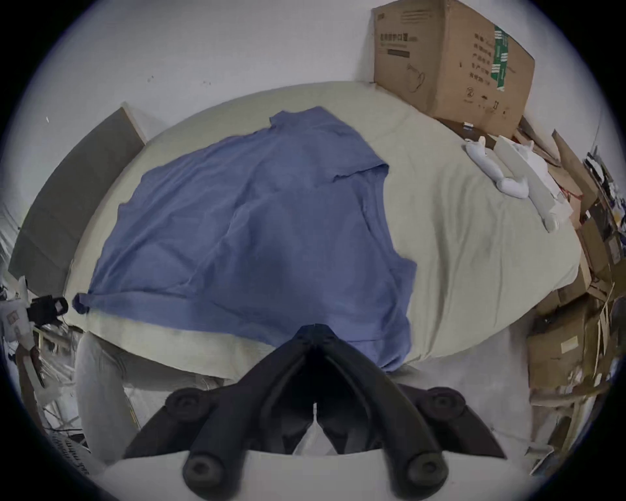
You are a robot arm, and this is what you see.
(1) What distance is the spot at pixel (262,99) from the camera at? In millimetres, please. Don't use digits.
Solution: five hundred ninety-nine millimetres
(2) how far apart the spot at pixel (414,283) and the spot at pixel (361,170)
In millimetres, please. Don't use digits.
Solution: one hundred ninety-two millimetres
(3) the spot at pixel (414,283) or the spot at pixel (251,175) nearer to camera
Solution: the spot at pixel (414,283)
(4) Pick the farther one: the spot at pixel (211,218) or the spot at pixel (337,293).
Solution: the spot at pixel (211,218)
